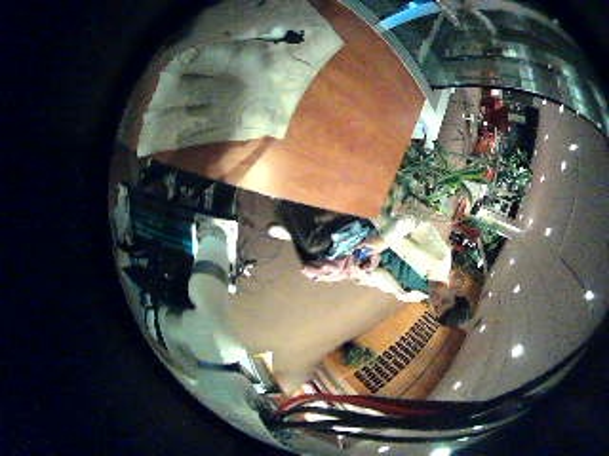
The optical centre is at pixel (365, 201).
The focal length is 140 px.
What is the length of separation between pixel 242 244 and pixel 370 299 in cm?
265.1

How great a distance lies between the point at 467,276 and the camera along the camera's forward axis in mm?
5661

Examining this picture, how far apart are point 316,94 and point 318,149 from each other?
0.141 metres

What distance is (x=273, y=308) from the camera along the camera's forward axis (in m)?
1.215

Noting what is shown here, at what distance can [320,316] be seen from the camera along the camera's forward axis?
1.792 m

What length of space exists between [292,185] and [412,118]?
20.36 inches

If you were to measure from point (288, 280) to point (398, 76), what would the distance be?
5.880 ft

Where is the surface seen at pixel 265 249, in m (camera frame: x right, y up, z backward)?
(-0.838, -0.414, -1.013)

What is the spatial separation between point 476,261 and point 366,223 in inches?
287.97

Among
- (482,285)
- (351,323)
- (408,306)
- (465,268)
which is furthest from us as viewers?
(465,268)

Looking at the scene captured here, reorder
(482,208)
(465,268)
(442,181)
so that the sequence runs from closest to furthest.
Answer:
1. (442,181)
2. (482,208)
3. (465,268)

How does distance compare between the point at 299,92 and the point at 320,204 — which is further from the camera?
the point at 320,204

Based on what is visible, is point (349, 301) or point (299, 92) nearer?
point (299, 92)

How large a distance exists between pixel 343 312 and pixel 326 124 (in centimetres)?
288.9

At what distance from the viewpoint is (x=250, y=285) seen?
0.986 meters

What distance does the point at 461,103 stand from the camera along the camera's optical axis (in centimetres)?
258.4

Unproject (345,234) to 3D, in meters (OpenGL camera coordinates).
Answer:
(-0.098, -0.169, -0.696)

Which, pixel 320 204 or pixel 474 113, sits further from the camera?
pixel 474 113

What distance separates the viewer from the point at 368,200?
1.703 ft

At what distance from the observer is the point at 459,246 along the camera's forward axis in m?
4.852

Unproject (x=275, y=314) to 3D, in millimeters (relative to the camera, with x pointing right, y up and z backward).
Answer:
(-1100, -1391, -1248)

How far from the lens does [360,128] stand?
40.0cm

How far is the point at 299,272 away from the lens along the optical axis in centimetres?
132.3
